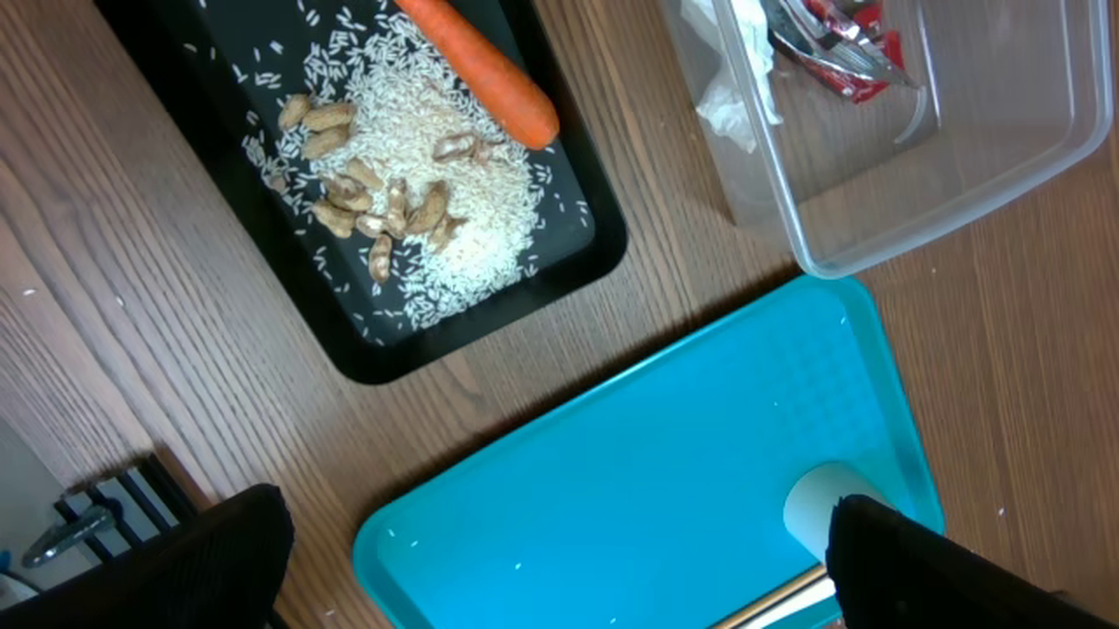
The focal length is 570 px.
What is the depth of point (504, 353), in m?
0.38
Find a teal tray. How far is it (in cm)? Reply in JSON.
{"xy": [600, 525], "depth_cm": 42.9}
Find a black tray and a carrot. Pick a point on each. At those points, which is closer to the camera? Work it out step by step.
Black tray: pixel (375, 346), depth ≈ 35.9 cm
Carrot: pixel (514, 98), depth ≈ 31.0 cm
Compare the depths: 31.0 < 35.9
Closer: carrot
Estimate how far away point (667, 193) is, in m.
0.37
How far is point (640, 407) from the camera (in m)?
0.41
